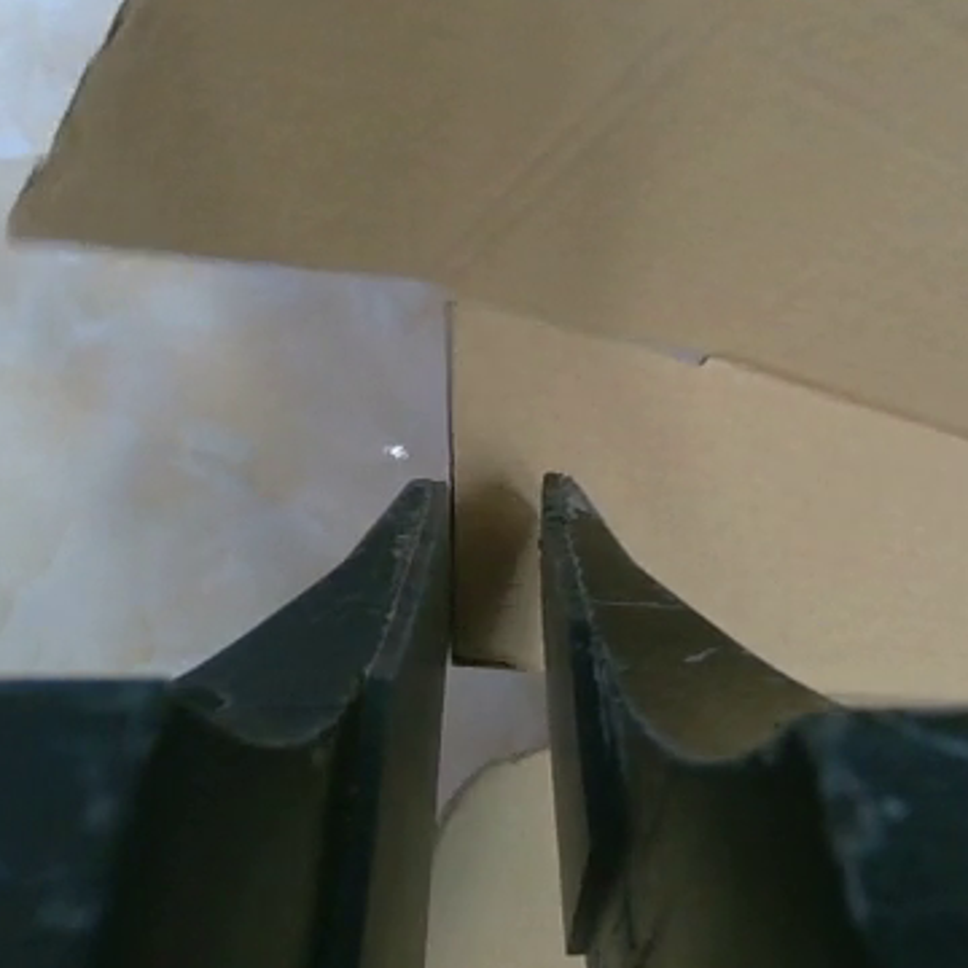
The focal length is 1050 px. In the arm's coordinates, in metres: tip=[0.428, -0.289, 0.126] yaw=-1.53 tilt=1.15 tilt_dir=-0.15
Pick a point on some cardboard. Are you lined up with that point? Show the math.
Cardboard: pixel (649, 33)
Going straight down, the gripper lands at: (470, 511)
Offset right in the picture ≈ 0.006 m
Offset up in the picture ≈ 0.056 m
Picture right, in the arm's axes = (cos(yaw), sin(yaw)) = (cos(-1.53), sin(-1.53)) = (0.041, -0.999)
Picture up, in the arm's axes = (-sin(yaw), cos(yaw)) = (0.999, 0.041)
Move = offset right · picture right + offset up · picture up = 0.006 · (0.041, -0.999) + 0.056 · (0.999, 0.041) = (0.056, -0.004) m
Target = tip + move = (0.428, -0.289) + (0.056, -0.004) = (0.484, -0.293) m
Distance to move = √(0.056² + (-0.004)²) = 0.056 m
Lined up (within 0.02 m)? 0.056 ≥ 0.02, so no
